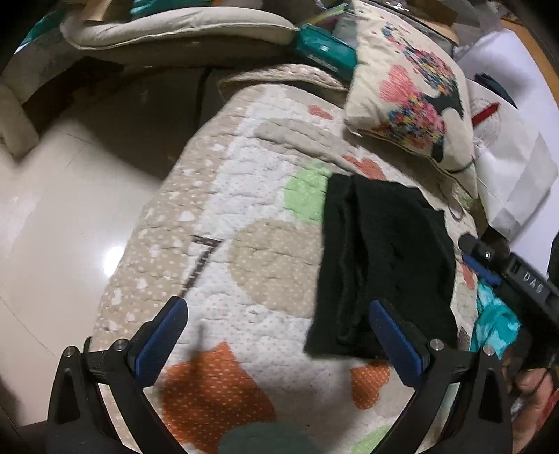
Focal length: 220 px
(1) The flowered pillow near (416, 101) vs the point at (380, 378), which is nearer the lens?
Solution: Pretty sure it's the point at (380, 378).
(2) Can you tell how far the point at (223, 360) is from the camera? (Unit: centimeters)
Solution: Approximately 12.8 cm.
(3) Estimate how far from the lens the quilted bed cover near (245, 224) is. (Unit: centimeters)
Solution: Somewhere near 17.8 cm.
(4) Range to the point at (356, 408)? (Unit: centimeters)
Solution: About 14.3 cm.
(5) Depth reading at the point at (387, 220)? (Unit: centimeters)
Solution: The depth is 16.4 cm.
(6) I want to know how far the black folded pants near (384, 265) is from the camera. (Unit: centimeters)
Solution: Maybe 14.6 cm.
